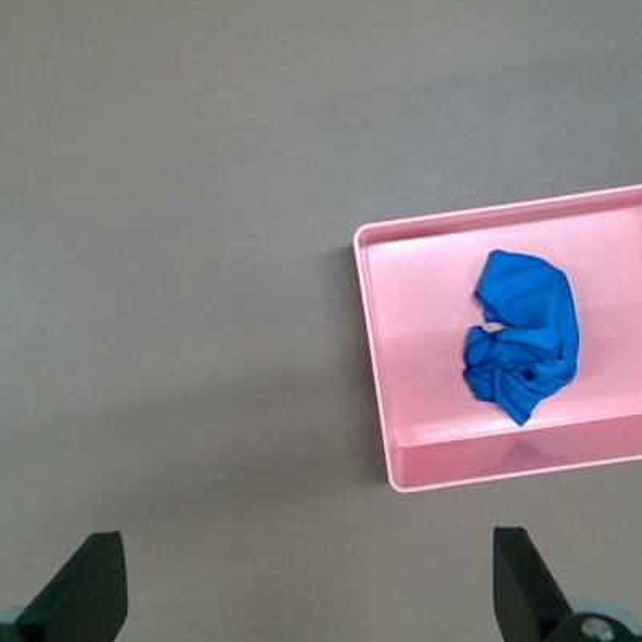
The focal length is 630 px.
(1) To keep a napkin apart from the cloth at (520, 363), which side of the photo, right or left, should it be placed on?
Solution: left
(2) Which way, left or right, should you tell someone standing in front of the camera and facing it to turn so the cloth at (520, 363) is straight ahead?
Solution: left
